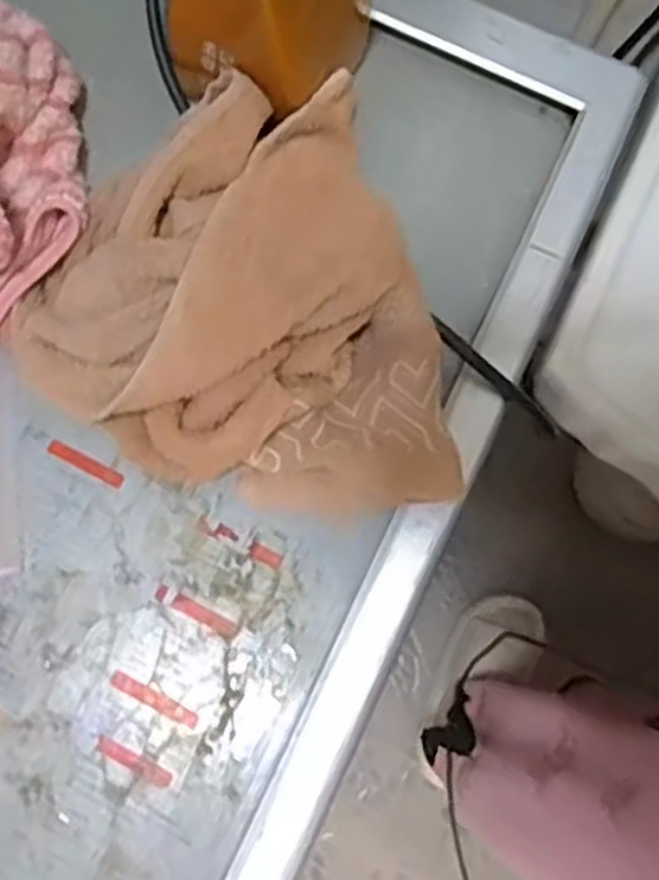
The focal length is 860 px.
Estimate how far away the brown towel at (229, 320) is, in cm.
40.6
